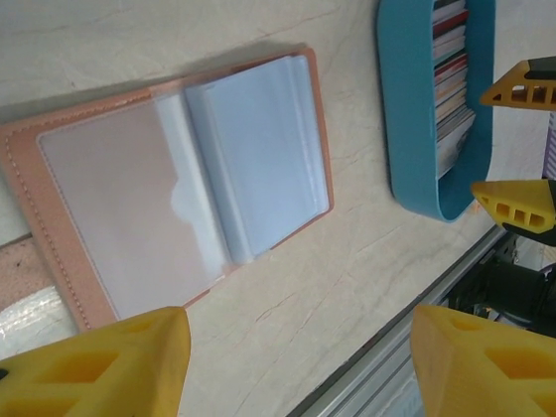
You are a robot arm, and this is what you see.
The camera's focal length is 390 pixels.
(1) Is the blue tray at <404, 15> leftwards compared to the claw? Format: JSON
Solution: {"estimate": false}
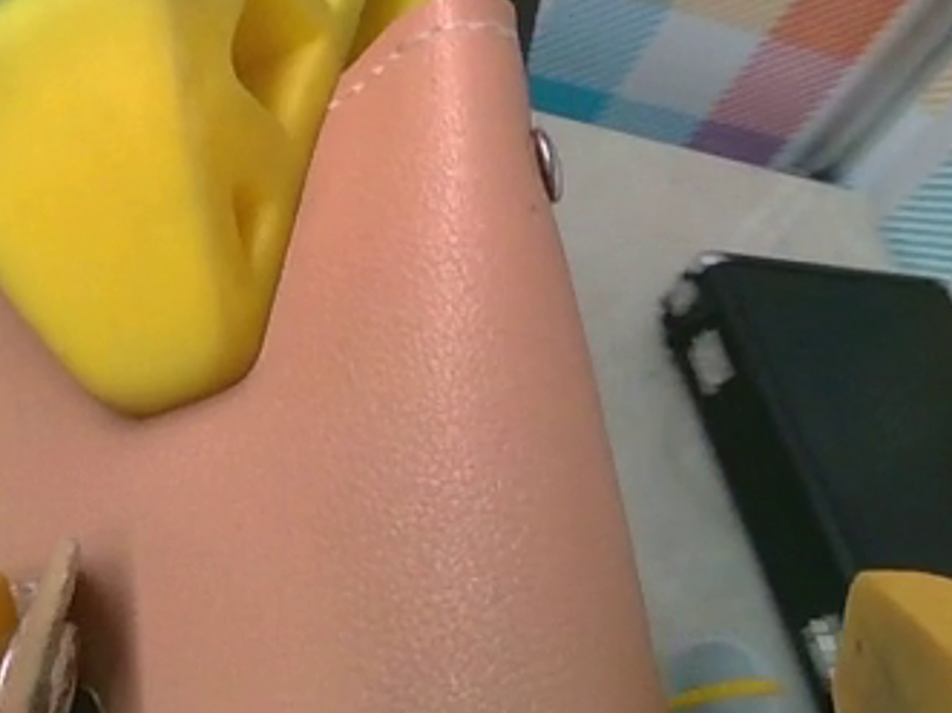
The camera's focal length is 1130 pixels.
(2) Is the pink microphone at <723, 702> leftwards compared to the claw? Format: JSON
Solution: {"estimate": false}
